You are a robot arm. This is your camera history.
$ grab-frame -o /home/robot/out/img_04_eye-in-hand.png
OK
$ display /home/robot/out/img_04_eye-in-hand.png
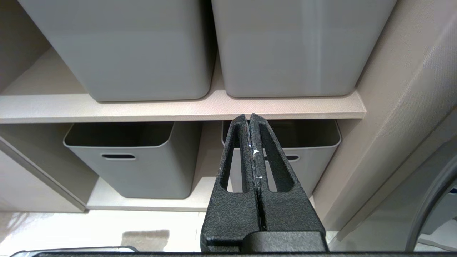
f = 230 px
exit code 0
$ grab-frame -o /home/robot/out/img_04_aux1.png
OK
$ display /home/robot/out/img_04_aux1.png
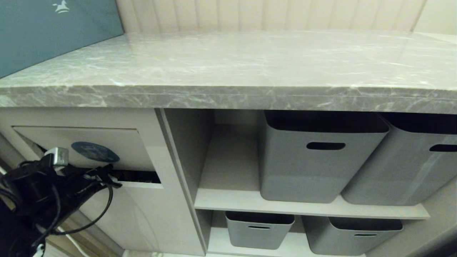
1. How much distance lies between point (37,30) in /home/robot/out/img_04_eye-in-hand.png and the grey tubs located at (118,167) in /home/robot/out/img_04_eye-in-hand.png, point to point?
15.2 inches
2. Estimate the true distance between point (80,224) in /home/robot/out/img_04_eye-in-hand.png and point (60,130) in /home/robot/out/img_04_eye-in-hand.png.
12.3 inches
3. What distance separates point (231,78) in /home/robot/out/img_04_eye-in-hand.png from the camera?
15.0 inches
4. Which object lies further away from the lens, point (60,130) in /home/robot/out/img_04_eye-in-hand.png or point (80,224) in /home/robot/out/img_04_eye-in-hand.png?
Point (80,224) in /home/robot/out/img_04_eye-in-hand.png
